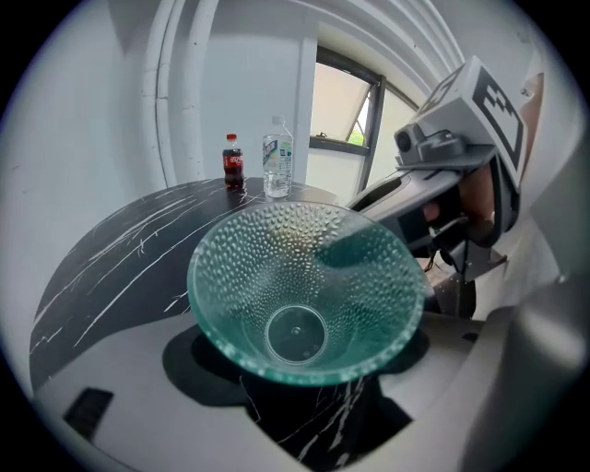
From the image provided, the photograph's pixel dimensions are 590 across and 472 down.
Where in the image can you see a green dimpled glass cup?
(304, 289)

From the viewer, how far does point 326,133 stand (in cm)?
126.9

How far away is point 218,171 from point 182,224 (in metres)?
0.540

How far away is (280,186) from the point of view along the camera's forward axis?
1.140 ft

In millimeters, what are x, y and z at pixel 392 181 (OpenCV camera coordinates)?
(85, -47, 105)

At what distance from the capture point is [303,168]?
0.903 meters

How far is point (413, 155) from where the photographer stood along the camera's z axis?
8.4 cm

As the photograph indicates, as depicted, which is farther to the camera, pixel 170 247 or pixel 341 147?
pixel 341 147

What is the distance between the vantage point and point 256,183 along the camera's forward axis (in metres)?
0.456

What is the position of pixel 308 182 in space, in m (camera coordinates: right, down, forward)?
(0.112, -0.495, 1.271)

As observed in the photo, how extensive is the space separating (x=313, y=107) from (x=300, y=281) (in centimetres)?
157.3

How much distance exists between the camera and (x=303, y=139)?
2.592 ft

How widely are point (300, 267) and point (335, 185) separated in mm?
1482

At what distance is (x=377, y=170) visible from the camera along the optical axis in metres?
1.477

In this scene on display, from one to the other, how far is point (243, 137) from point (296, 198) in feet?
1.943

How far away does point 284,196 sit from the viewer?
36.4 cm

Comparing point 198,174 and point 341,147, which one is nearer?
point 198,174

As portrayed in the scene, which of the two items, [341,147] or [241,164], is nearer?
[241,164]
